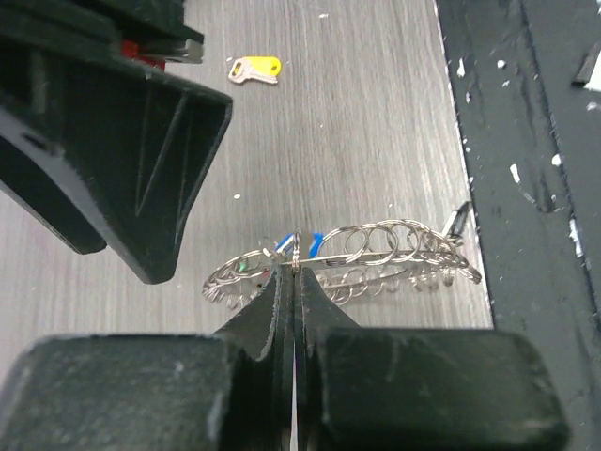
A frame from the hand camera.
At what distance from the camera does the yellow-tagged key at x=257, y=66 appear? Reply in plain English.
The yellow-tagged key at x=257, y=66 sits about 347 mm away.
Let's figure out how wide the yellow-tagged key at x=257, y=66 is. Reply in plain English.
Just about 24 mm.
